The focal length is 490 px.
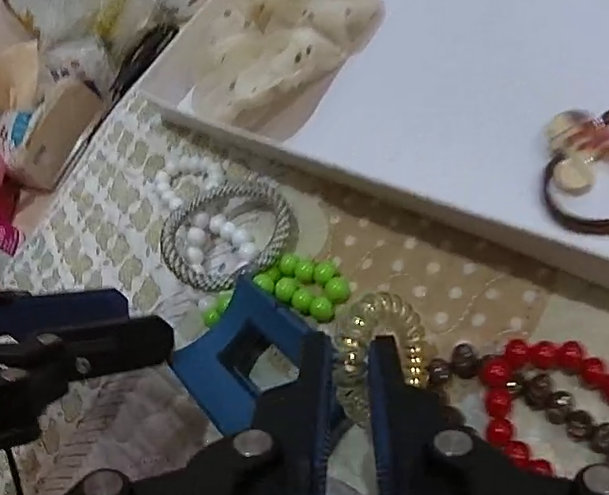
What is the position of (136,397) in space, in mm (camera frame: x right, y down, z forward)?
(-82, 73, 218)

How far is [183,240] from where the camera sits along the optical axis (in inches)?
8.78

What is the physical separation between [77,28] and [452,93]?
1.144 ft

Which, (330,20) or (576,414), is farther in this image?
(330,20)

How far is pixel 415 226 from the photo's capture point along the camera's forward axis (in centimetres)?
19.0

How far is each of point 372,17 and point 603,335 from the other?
0.21 metres

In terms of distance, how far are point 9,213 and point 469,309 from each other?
39.3 cm

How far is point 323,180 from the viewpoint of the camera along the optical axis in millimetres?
222

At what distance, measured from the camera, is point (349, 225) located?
205mm

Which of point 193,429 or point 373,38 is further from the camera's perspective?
point 373,38

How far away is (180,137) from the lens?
11.63 inches

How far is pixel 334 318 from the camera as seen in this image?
189mm

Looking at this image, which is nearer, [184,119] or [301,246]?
[301,246]

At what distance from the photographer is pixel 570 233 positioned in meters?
0.15

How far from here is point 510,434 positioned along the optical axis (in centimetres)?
12.7

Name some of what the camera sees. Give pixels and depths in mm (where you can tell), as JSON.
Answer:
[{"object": "cream scrunchie", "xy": [296, 31], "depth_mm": 238}, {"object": "white cardboard tray", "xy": [522, 237], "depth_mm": 139}, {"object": "dark brown bead bracelet", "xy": [561, 399]}, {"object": "clear gold spiral hair tie", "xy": [354, 352]}]

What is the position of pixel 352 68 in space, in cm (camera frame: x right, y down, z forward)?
(2.5, -9.5, 24.4)

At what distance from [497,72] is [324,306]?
0.13 m
